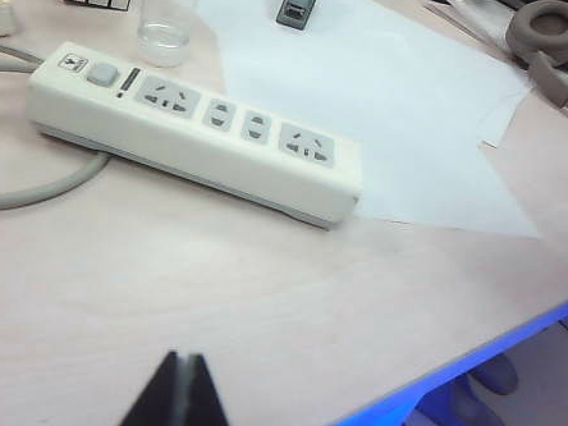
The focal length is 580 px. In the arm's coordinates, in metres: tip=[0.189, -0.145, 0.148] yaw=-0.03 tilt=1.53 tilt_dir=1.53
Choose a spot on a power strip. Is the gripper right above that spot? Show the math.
Power strip: pixel (191, 127)
Where the gripper would land: below the picture
Offset right in the picture ≈ -0.003 m
Offset up in the picture ≈ 0.217 m
Picture right, in the arm's axes = (cos(yaw), sin(yaw)) = (cos(-0.03), sin(-0.03)) = (1.000, -0.030)
Picture up, in the arm's axes = (-sin(yaw), cos(yaw)) = (0.030, 1.000)
Move = offset right × picture right + offset up × picture up = -0.003 × (1.000, -0.030) + 0.217 × (0.030, 1.000) = (0.004, 0.217) m
New position = tip + move = (0.189, -0.145) + (0.004, 0.217) = (0.193, 0.072) m
Length of the move = √(0.004² + 0.217²) = 0.217 m
Lined up (within 0.02 m)? 0.217 ≥ 0.02, so no
